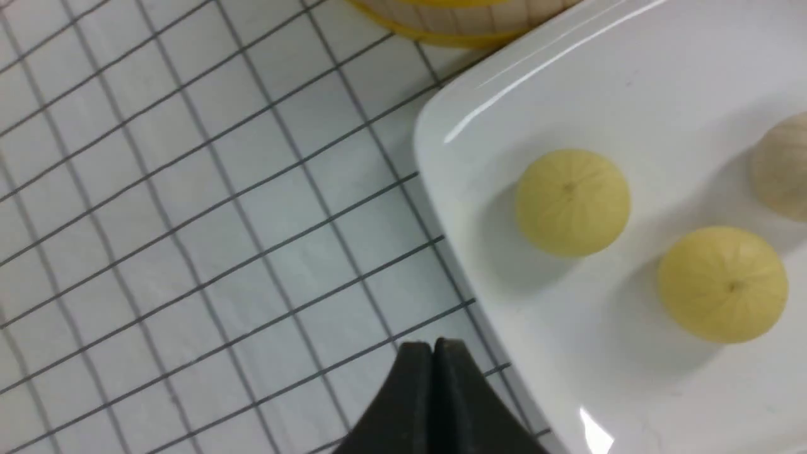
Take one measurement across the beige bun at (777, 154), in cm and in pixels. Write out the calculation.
Physical size ≈ 4.2 cm
Opposite edges: (777, 124), (777, 212)
Size in pixels = 212 - 124 = 88 px
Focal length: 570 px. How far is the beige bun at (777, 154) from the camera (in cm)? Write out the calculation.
Depth = focal length * physical size / size in pixels = 570 * 4.2 / 88 = 27.2 cm
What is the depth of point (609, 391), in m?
0.300
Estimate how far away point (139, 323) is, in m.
0.378
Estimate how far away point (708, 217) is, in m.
0.295
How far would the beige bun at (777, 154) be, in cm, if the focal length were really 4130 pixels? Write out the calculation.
Depth = focal length * physical size / size in pixels = 4130 * 4.2 / 88 = 197.1 cm
